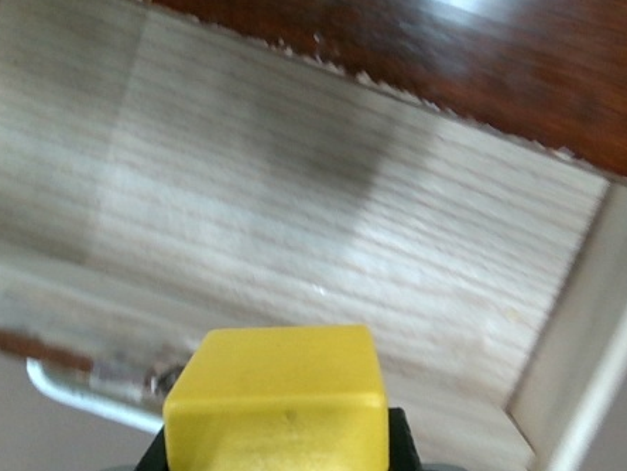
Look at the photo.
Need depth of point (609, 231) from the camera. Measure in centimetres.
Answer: 25.0 centimetres
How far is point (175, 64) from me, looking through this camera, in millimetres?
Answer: 251 millimetres
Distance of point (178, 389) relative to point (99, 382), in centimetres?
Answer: 9.3 centimetres
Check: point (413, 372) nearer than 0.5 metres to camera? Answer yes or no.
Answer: yes
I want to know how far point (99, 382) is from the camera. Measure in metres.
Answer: 0.204 metres
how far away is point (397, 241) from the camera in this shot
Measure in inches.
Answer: 10.4 inches
